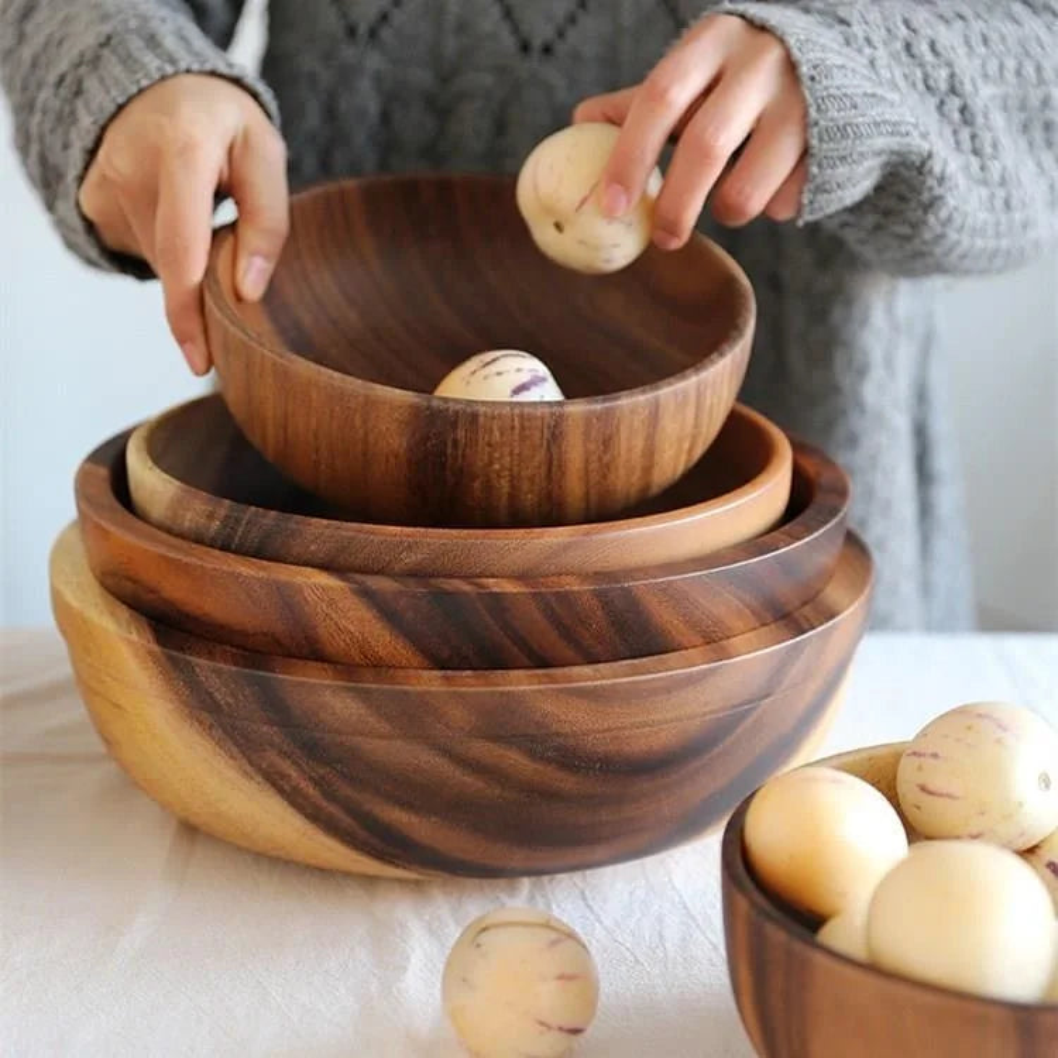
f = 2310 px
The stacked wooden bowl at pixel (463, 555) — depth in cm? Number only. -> 81.0
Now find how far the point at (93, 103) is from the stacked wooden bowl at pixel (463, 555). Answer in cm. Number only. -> 35.1
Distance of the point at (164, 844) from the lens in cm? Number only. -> 90.4
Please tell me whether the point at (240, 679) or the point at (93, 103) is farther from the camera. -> point at (93, 103)
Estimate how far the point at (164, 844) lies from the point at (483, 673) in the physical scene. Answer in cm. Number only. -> 17.8
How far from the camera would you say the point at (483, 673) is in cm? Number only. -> 80.2
